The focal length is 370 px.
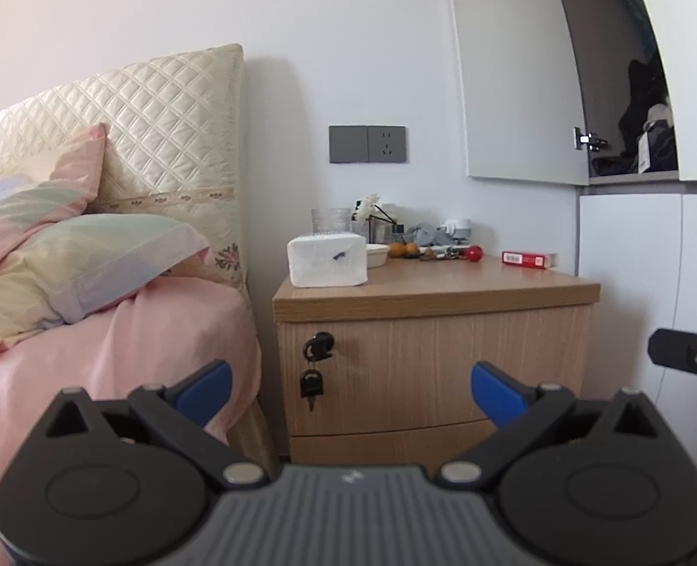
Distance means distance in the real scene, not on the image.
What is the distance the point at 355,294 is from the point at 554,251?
2.308ft

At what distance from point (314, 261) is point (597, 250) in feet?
2.403

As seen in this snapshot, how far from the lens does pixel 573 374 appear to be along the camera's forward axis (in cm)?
41.6

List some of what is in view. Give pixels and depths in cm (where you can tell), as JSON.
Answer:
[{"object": "red ball", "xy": [474, 253], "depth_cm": 61.5}, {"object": "red box", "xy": [530, 260], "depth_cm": 53.3}, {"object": "glass", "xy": [331, 221]}, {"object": "wardrobe door", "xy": [518, 70], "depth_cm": 73.2}, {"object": "white tissue pack", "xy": [327, 260], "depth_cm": 41.5}, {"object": "hanging fob", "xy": [312, 383], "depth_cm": 36.8}]

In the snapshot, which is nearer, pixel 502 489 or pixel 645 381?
pixel 502 489

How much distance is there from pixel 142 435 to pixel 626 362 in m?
0.893

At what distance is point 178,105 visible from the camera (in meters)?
0.617

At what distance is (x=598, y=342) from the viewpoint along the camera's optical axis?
2.479 feet

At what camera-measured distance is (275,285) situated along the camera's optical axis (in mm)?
818

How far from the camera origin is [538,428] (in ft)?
0.233

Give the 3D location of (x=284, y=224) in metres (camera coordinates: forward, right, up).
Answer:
(0.798, -0.141, 0.128)

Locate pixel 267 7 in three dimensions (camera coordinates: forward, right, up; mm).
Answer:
(699, -201, 669)

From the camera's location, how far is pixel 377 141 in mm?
778

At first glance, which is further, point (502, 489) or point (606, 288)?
point (606, 288)

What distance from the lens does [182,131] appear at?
0.623m

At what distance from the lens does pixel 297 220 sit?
0.798 m

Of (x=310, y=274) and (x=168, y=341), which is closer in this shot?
(x=168, y=341)

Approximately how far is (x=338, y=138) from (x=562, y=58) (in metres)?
0.652
